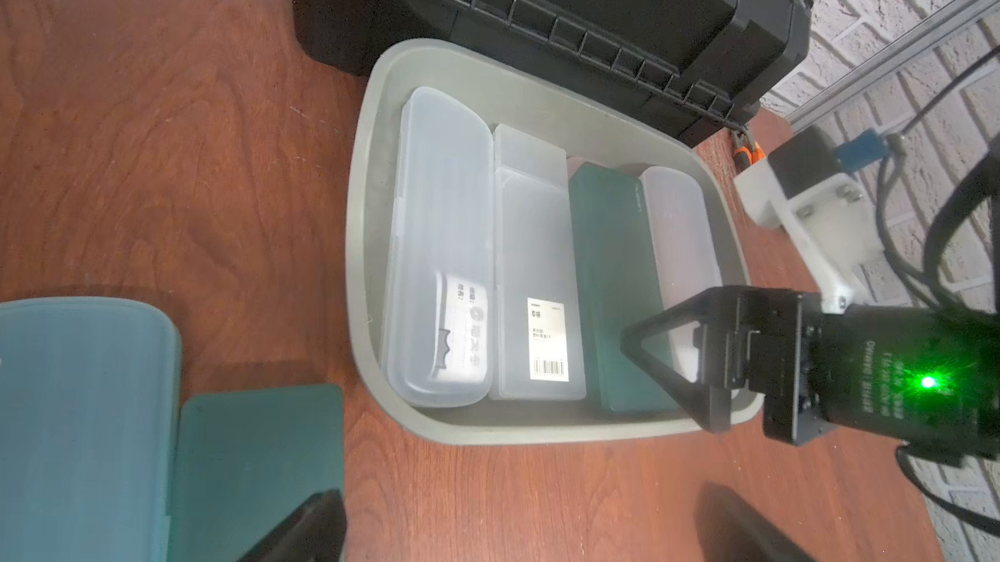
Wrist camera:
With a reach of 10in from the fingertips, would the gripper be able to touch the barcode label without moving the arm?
yes

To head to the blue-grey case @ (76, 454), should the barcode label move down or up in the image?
down

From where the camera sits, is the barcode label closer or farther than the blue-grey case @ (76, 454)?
farther

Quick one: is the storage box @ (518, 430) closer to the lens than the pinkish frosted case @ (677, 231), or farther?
closer

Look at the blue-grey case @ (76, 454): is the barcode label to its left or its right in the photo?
right

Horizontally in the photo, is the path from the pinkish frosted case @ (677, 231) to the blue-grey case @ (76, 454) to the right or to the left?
left

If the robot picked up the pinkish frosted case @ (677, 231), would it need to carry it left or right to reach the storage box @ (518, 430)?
left

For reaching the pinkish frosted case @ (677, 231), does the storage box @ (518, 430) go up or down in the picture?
up

